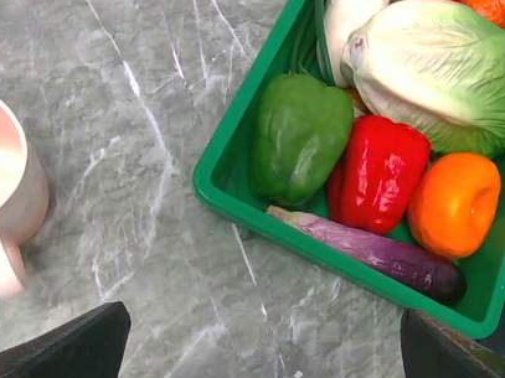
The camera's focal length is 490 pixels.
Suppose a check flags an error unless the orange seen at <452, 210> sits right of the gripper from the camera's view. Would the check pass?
yes
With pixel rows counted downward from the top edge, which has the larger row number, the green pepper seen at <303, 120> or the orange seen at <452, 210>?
the orange
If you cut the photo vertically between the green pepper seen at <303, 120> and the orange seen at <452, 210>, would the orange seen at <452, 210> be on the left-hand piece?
no
